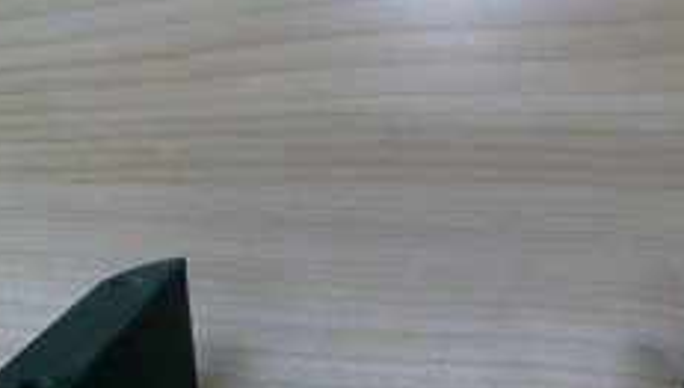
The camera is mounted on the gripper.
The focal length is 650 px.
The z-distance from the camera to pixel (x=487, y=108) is 13 cm.
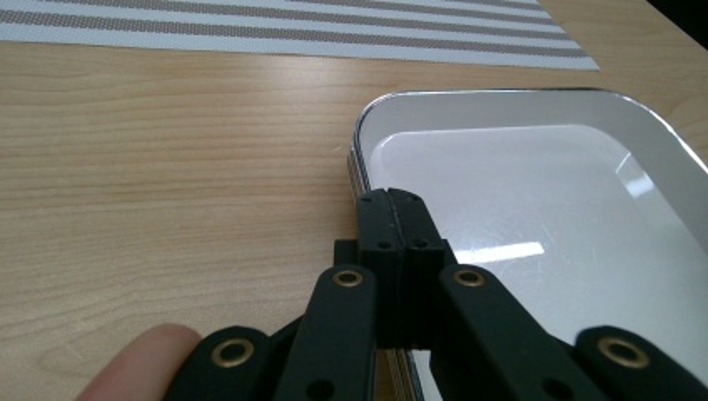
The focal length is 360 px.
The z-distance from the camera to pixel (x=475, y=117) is 19 cm.
